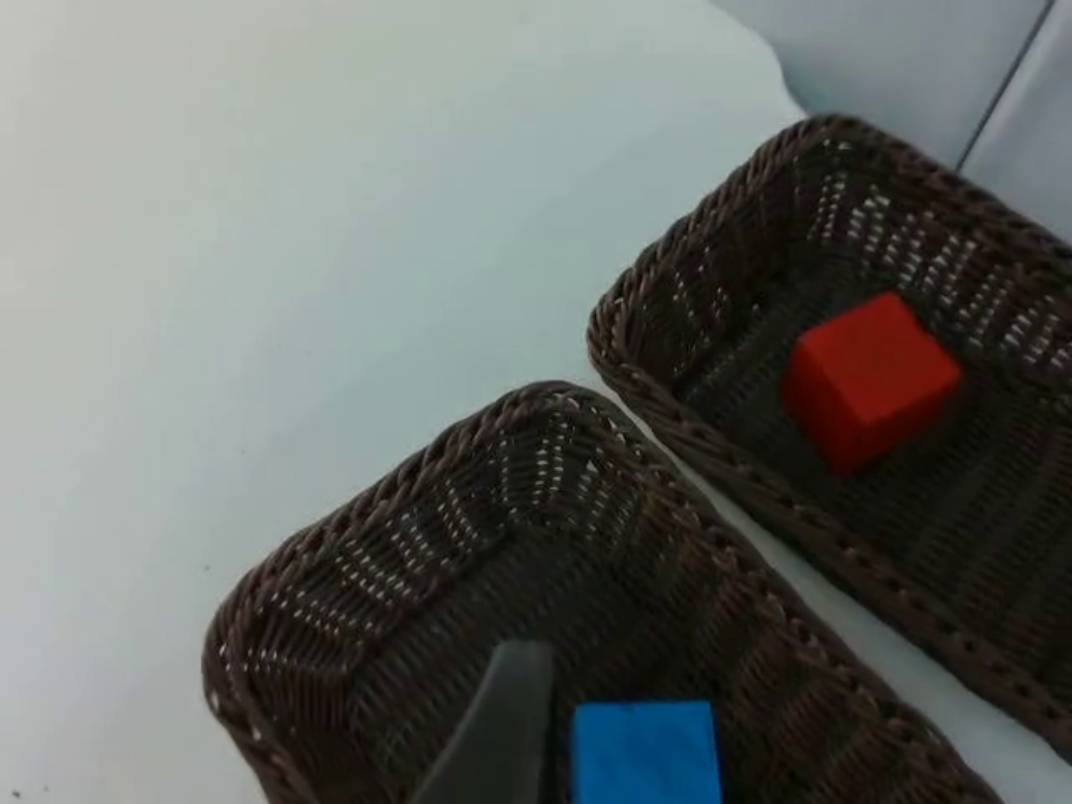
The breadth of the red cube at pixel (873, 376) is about 6.5 centimetres.
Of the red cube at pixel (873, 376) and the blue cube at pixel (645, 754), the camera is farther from the red cube.
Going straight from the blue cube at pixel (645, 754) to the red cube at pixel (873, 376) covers 18.1 centimetres.
